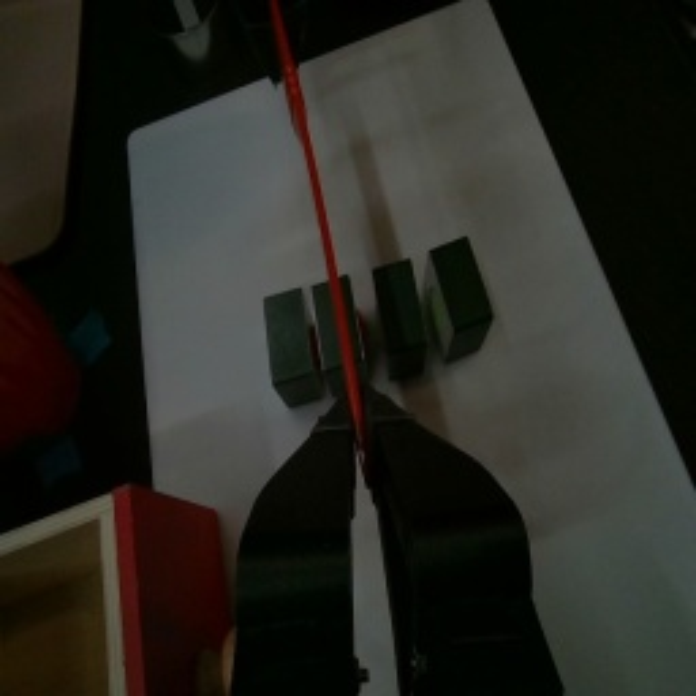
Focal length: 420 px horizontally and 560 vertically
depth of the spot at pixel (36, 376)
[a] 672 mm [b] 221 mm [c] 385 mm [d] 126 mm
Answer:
[b]
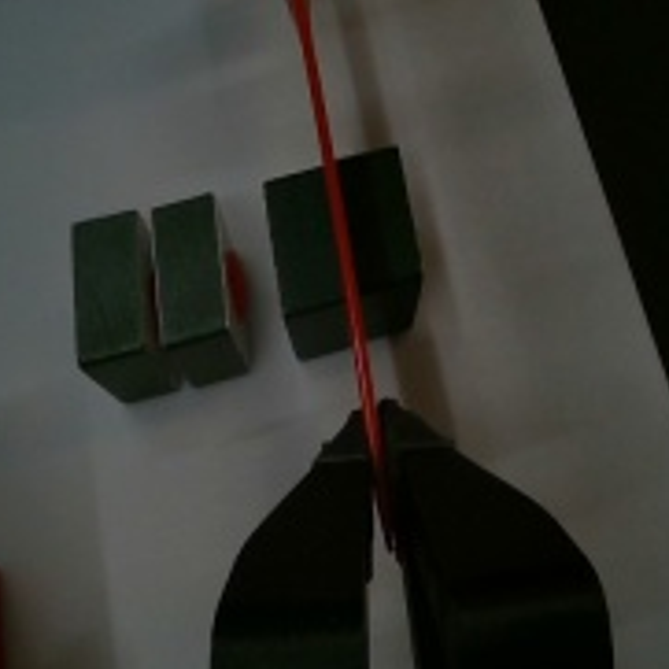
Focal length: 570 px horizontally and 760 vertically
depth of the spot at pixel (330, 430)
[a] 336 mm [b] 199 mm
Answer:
[b]
